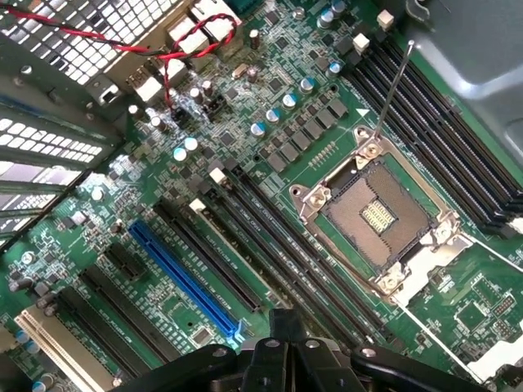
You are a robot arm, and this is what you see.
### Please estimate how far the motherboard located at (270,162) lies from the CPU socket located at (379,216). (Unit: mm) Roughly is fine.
78 mm

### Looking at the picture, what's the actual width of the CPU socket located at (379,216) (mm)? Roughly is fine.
87 mm

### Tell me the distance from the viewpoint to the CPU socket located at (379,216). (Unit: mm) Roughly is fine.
207 mm

